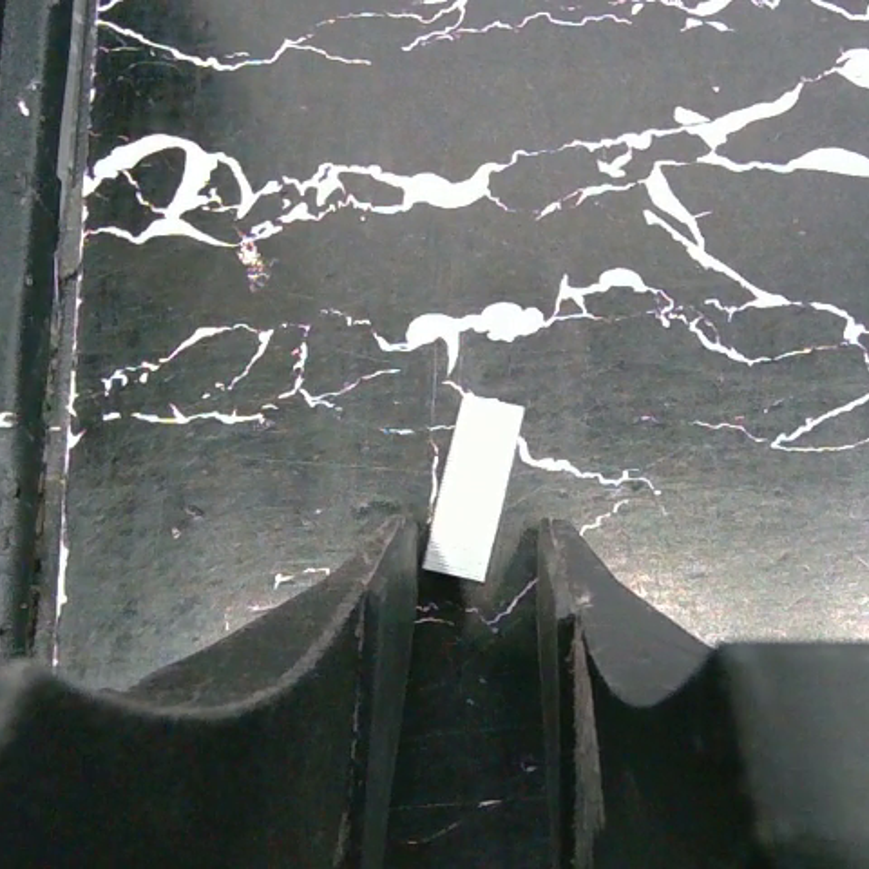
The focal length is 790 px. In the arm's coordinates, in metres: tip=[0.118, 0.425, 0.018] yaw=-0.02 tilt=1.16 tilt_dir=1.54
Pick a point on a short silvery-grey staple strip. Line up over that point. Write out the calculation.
Short silvery-grey staple strip: pixel (475, 486)
Where the gripper would land: (474, 539)
Offset right in the picture ≈ 0.000 m
Offset up in the picture ≈ 0.011 m
Picture right, in the arm's axes = (cos(yaw), sin(yaw)) = (cos(-0.02), sin(-0.02)) = (1.000, -0.020)
Picture up, in the arm's axes = (-sin(yaw), cos(yaw)) = (0.020, 1.000)
Move = offset right · picture right + offset up · picture up = 0.000 · (1.000, -0.020) + 0.011 · (0.020, 1.000) = (0.000, 0.011) m
Target = tip + move = (0.118, 0.425) + (0.000, 0.011) = (0.118, 0.436) m
Distance to move = √(0.000² + 0.011²) = 0.011 m
Already lined up (within 0.02 m)? 0.011 < 0.02, so yes
